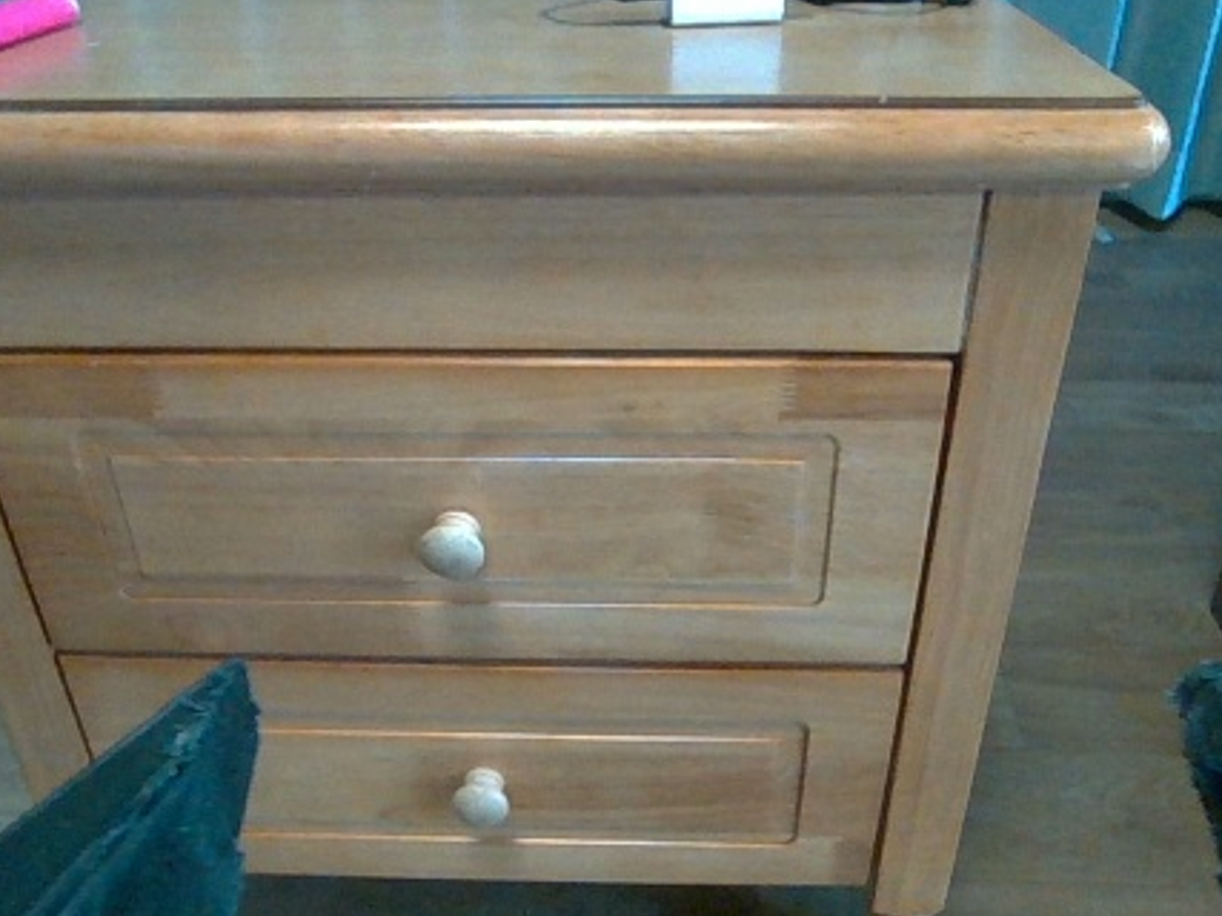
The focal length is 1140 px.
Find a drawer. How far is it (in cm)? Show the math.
Pixel: (207, 505)
Edge pixels: (5, 504), (927, 513)
Span in pixels = √((927 − 5)² + (513 − 504)²) = 922 px
True span ≈ 36.8 cm
Distance from the camera = focal length × true span / span in pixels = 1140 × 36.8 / 922 = 45.5 cm
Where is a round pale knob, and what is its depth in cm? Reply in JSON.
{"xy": [453, 551], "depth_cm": 43.7}
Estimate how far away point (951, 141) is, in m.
0.356
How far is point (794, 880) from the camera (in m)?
0.566
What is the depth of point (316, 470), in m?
0.444
